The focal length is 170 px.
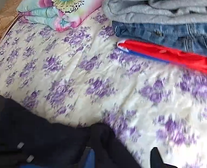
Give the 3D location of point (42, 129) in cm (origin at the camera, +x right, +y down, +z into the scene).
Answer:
(-11.8, 8.1, 29.4)

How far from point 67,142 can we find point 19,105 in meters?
0.17

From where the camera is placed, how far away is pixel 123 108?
27.7 centimetres

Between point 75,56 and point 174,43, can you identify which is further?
point 75,56

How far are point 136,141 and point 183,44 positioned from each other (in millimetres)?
161

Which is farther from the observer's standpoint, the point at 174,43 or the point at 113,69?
the point at 113,69

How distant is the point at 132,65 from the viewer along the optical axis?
31.8 cm

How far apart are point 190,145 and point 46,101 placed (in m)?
0.30

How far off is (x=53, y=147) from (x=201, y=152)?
9.48 inches

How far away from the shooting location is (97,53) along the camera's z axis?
37.2cm

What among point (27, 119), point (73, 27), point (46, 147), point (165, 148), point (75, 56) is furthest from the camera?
point (73, 27)

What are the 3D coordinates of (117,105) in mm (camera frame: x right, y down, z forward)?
(24, 37, 285)

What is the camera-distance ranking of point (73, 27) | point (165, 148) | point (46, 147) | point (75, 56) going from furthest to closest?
1. point (73, 27)
2. point (75, 56)
3. point (46, 147)
4. point (165, 148)

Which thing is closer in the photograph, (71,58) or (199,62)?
(199,62)

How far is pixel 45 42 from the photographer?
47.7cm

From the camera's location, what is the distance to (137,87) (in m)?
0.29

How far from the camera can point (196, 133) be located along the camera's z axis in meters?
0.21

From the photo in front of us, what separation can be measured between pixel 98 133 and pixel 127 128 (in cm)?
4.7

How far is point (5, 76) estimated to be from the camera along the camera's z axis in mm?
493

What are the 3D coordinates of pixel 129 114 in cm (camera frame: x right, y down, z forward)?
(4.2, 5.0, 26.6)

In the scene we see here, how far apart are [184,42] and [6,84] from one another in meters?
0.49

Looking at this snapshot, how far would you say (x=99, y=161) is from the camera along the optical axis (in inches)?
8.84

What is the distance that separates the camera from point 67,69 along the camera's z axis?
38.6 centimetres
